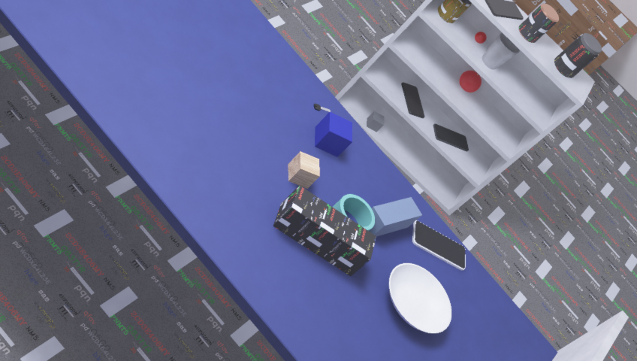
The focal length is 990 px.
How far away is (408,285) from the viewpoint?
2.18m

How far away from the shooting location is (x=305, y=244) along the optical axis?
2.07 meters

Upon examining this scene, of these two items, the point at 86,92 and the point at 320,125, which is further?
the point at 320,125

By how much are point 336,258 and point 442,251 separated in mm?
351

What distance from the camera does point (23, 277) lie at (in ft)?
7.80

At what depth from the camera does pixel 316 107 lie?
2359mm

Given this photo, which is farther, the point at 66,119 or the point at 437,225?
the point at 66,119

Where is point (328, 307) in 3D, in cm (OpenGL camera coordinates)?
(2.1, -25.9, -201.0)

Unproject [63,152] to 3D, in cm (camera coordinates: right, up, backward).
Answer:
(-68.8, 7.6, -266.6)

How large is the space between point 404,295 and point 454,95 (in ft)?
4.28

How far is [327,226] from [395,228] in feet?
0.87

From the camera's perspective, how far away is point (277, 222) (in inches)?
80.37

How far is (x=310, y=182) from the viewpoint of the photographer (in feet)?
7.10

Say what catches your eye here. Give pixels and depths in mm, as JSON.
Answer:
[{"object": "box", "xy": [324, 231], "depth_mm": 2028}, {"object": "phone", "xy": [439, 245], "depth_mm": 2318}]

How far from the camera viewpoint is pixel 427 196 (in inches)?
137.27

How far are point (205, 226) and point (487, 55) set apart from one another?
1.55 meters

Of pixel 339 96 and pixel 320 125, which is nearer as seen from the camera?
pixel 320 125

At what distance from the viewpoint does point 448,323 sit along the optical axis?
84.15 inches
